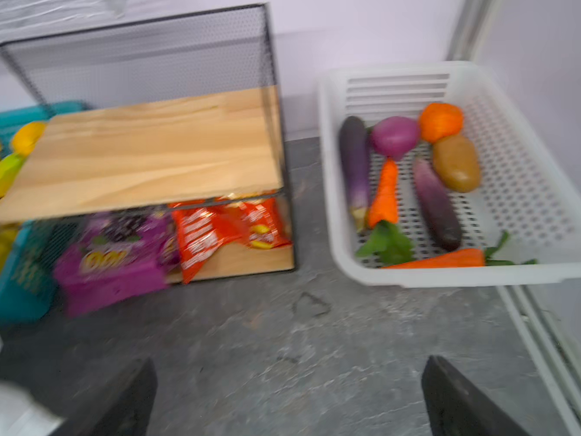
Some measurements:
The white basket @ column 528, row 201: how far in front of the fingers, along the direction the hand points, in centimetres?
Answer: 25.5 centimetres.
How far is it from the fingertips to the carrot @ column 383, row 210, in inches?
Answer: 12.9 inches.
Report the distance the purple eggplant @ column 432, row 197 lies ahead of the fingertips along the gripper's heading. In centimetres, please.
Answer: 29.8 centimetres.
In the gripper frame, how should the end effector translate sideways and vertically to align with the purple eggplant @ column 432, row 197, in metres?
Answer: Right 0.201 metres / down 0.081 metres.
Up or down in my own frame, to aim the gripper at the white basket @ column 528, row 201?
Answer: Down.
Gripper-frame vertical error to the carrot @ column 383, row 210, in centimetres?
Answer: Down 9.2 centimetres.
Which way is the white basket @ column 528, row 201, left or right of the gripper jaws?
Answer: Right.
